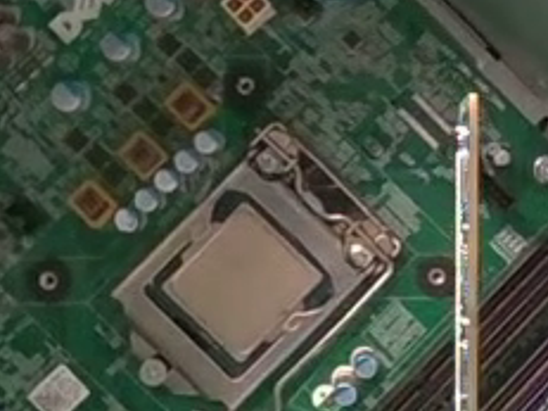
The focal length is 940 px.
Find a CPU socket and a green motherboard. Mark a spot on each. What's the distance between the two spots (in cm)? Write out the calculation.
CPU socket: pixel (247, 288), depth ≈ 25.5 cm
Green motherboard: pixel (171, 115), depth ≈ 26.1 cm
Gap across the image ≈ 5.2 cm
Depth gap = 26.1 - 25.5 = 0.6 cm
Distance = √(gap across the image² + depth gap²) = √(5.2² + 0.6²) = 5.2 cm
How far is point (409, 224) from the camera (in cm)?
26.6
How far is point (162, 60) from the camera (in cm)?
26.2
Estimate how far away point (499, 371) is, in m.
0.259
